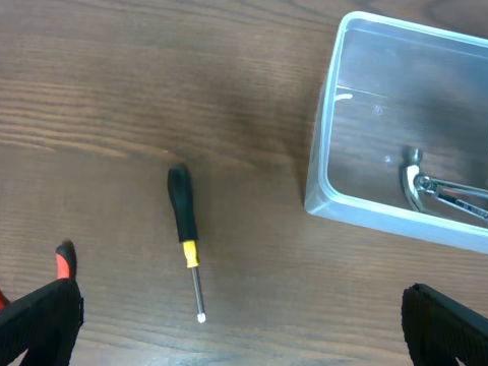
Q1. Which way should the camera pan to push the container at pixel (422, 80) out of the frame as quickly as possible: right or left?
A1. Left.

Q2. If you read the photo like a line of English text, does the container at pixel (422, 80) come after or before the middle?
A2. After.

